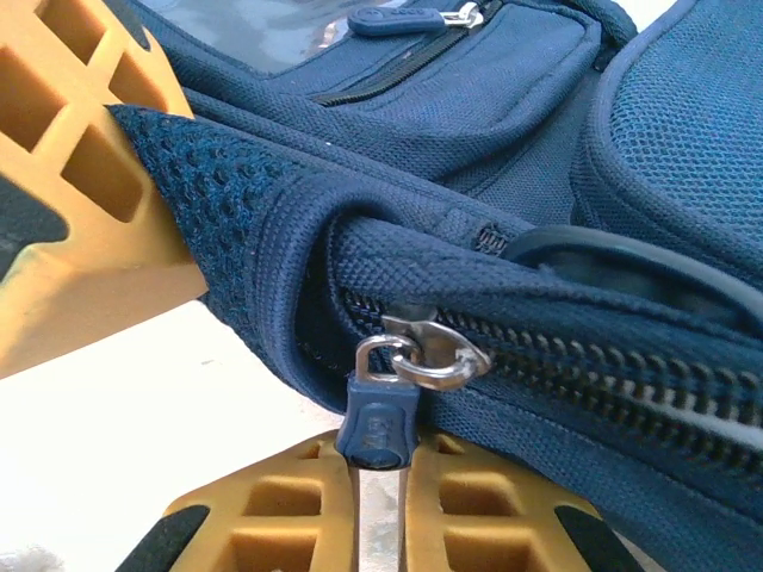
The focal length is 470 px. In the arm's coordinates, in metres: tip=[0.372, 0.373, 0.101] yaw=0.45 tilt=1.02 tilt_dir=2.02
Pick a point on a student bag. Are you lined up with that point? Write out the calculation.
Student bag: pixel (572, 286)
Spot straight below the gripper: (382, 452)
Offset right in the picture ≈ 0.020 m
Offset up in the picture ≈ 0.006 m
Picture right, in the arm's axes = (cos(yaw), sin(yaw)) = (cos(0.45), sin(0.45)) = (0.900, 0.435)
Picture up, in the arm's axes = (-sin(yaw), cos(yaw)) = (-0.435, 0.900)
Move = offset right * picture right + offset up * picture up = 0.020 * (0.900, 0.435) + 0.006 * (-0.435, 0.900) = (0.015, 0.014) m
New position = tip + move = (0.372, 0.373) + (0.015, 0.014) = (0.387, 0.387) m
Length of the move = sqrt(0.015^2 + 0.014^2) = 0.021 m
Lined up (within 0.02 m)? 0.021 >= 0.02, so no
